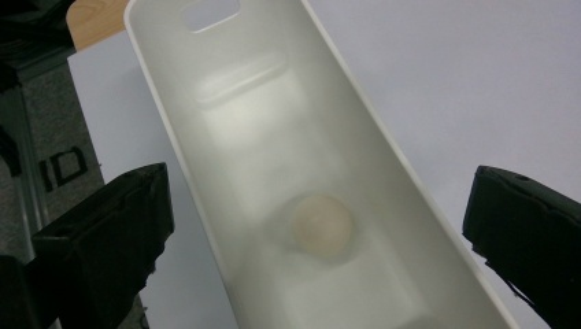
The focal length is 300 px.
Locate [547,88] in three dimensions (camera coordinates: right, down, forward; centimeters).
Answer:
(20.1, -6.0, 23.1)

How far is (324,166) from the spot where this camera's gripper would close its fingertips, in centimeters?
11.8

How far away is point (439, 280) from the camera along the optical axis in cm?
15.7

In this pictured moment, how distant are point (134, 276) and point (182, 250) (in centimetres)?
16.7

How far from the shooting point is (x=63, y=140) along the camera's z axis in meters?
1.070

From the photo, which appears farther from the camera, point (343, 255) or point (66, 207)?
point (66, 207)

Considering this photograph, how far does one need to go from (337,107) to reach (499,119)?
13.7 centimetres

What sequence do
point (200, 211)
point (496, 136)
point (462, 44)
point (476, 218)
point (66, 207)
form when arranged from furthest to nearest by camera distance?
point (66, 207)
point (462, 44)
point (496, 136)
point (200, 211)
point (476, 218)

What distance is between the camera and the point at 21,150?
1.082 m

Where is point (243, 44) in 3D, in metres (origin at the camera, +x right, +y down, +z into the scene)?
(-0.038, -0.097, 0.240)

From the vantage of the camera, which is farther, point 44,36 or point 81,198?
point 44,36

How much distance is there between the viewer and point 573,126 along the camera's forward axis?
22.0cm

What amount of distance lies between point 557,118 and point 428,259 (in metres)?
0.167

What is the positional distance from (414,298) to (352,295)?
40 millimetres

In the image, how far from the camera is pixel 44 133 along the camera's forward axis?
108.9cm

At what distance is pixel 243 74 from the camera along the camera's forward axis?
257mm

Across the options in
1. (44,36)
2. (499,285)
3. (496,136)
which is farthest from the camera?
(44,36)

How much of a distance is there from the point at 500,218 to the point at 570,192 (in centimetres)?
19.6

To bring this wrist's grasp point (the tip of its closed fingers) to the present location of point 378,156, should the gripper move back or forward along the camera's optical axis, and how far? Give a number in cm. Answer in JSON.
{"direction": "forward", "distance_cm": 4.6}

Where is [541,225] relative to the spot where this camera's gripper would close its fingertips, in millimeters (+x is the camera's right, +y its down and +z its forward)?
(45, 6, -50)

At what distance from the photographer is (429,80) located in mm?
243

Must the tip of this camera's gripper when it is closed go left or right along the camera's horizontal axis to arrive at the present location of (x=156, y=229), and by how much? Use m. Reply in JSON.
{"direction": "left", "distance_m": 0.045}

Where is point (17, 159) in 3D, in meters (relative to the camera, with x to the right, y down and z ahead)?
(-0.992, -0.019, 1.071)

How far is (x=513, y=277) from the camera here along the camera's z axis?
0.073m

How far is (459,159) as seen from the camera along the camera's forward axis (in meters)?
0.222

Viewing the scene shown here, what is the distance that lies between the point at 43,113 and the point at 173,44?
1.244m
